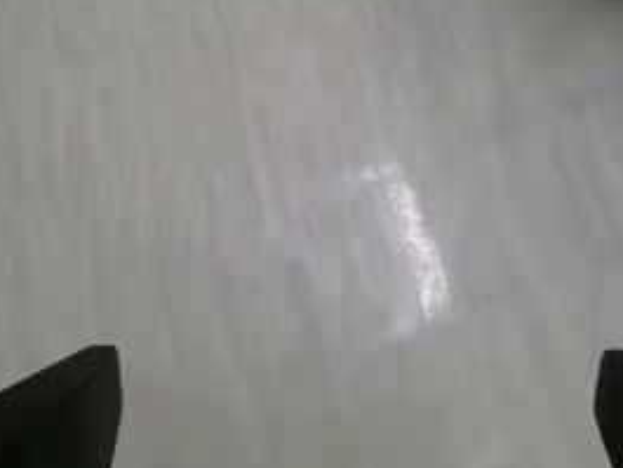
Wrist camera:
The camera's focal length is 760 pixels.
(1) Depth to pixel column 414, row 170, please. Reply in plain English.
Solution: Depth: 0.264 metres.
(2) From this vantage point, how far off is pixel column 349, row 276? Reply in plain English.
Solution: 0.256 metres, roughly.
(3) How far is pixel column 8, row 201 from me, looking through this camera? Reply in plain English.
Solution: Estimated at 0.259 metres.
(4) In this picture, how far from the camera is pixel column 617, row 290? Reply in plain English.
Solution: About 0.256 metres.
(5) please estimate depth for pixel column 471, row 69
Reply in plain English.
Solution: Maybe 0.273 metres.
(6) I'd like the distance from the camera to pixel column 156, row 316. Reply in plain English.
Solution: I'd say 0.251 metres.
